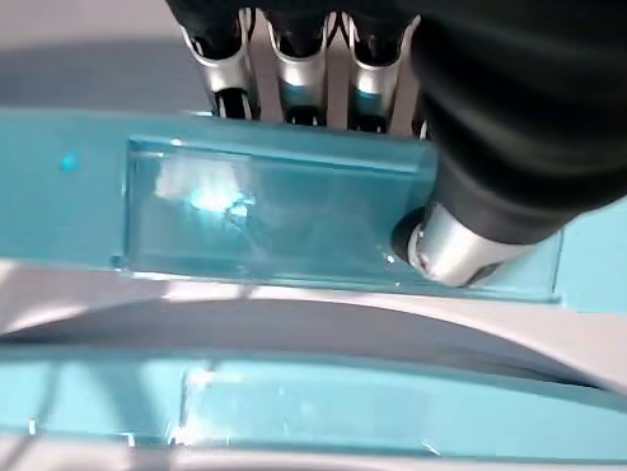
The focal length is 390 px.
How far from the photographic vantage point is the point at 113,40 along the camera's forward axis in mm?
174

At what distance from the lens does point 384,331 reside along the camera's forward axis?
0.147 m

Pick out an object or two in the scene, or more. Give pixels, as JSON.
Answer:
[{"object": "blue handle", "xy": [268, 205]}]

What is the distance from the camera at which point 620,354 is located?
15.7 cm

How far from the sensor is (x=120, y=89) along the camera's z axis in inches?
6.81

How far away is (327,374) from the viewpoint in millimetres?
125

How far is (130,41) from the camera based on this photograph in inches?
6.84

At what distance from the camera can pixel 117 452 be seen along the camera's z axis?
13.8 centimetres

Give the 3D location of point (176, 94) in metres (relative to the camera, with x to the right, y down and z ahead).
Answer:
(-0.059, -0.060, 0.173)

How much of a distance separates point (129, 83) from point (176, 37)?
0.092ft

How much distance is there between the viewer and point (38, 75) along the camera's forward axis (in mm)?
173

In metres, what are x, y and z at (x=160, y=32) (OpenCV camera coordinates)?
(-0.065, -0.086, 0.173)
